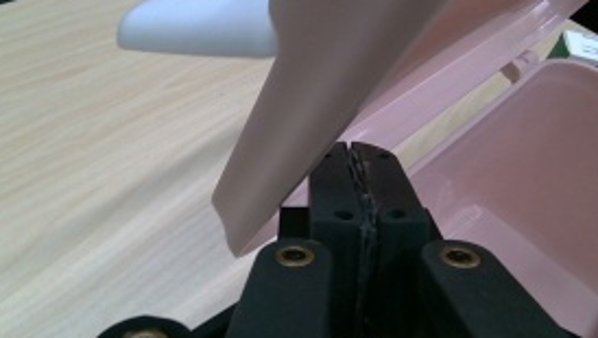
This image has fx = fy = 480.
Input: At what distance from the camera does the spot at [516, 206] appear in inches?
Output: 12.2 inches
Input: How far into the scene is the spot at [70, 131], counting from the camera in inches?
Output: 13.0 inches
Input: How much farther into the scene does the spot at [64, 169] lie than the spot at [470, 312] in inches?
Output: 9.8 inches
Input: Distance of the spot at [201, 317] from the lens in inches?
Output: 10.3 inches
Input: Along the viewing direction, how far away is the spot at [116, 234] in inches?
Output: 11.3 inches
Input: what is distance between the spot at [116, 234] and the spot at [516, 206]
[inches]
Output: 10.0 inches
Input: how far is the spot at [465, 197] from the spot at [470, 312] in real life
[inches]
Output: 11.1 inches
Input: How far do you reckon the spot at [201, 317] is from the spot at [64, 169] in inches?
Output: 5.4 inches
